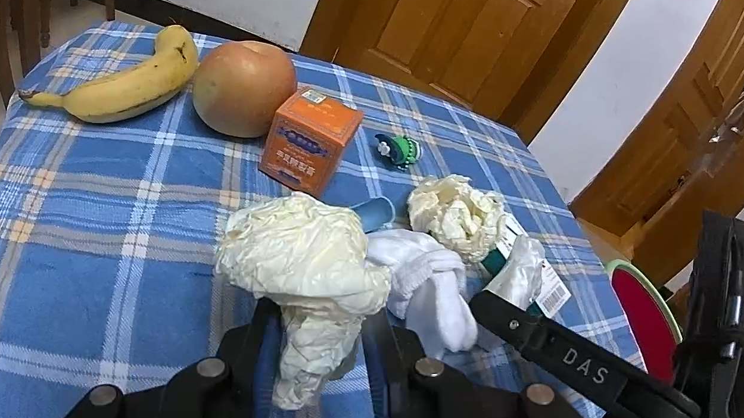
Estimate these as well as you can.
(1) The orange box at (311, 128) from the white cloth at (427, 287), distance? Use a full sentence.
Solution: The orange box at (311, 128) and the white cloth at (427, 287) are 4.1 in apart.
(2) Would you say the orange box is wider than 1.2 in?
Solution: yes
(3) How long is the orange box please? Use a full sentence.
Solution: At full length, the orange box measures close to 2.5 in.
